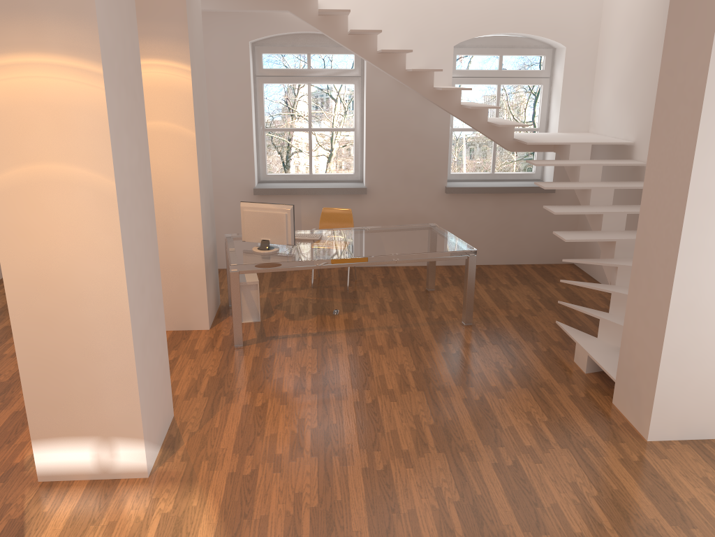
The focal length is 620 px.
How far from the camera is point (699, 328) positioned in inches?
151

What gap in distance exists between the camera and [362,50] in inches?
249

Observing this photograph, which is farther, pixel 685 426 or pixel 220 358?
pixel 220 358

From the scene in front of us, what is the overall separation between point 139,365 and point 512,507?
2230 mm

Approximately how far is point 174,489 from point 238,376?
1.40 m

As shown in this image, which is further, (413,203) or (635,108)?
(413,203)

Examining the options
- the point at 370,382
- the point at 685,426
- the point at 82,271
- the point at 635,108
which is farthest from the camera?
the point at 635,108

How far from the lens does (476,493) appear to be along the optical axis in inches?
139

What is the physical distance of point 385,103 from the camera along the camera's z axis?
714 centimetres

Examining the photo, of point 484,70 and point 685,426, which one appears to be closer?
point 685,426

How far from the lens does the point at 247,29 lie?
22.3ft

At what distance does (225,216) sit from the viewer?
741 cm

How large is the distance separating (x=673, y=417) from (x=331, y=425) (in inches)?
88.0

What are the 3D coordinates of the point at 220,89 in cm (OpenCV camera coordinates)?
(-154, -202, 698)

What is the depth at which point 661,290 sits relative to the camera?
386 cm

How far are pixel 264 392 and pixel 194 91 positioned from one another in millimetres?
2584

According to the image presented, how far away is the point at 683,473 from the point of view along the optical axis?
373 cm

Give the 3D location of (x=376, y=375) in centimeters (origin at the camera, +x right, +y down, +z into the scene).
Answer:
(15, 85, 492)

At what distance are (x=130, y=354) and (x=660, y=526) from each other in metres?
2.99

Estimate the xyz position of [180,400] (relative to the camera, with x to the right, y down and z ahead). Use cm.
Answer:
(-129, 96, 453)

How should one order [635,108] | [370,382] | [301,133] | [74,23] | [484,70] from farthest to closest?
[301,133], [484,70], [635,108], [370,382], [74,23]

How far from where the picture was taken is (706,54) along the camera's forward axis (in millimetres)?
3381

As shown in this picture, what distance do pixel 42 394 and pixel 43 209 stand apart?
3.48ft
